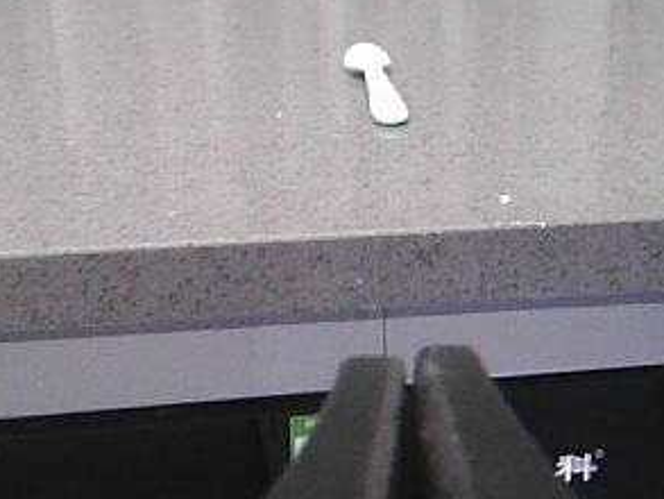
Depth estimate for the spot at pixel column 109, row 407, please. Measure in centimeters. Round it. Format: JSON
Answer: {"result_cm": 54}
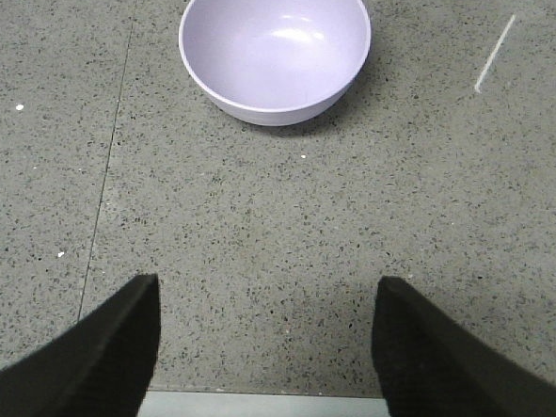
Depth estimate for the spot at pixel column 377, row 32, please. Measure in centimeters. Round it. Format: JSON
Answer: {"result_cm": 39}
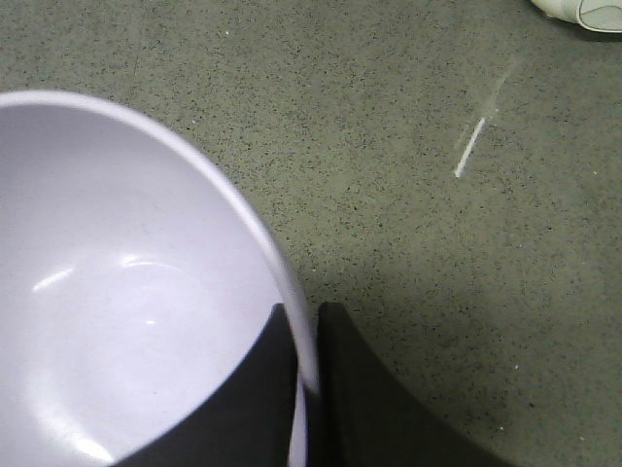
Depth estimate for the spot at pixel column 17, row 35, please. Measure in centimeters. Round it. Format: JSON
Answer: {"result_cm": 51}
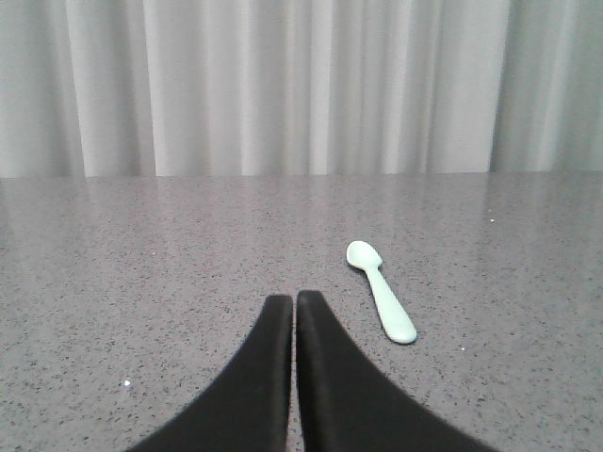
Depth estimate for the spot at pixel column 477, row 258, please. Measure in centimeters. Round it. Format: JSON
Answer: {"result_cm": 47}
